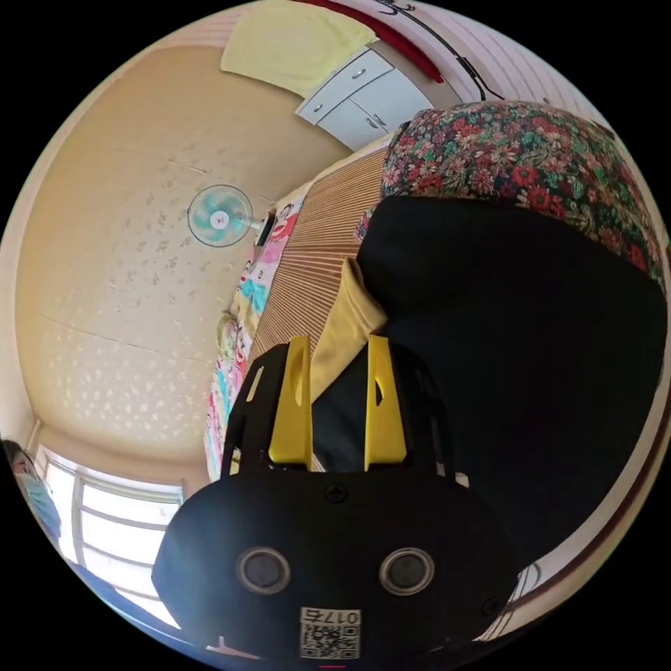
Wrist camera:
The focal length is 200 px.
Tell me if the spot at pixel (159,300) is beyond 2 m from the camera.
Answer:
no
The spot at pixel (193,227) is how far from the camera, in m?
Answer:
Estimated at 0.801 m.
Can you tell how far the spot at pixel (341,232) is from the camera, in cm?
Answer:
I'd estimate 38.0 cm.
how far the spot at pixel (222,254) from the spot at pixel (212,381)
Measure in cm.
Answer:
Roughly 104.5 cm in a straight line.
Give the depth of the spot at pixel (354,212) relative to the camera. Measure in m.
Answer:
It's 0.354 m away.
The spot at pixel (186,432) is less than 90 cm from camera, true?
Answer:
no
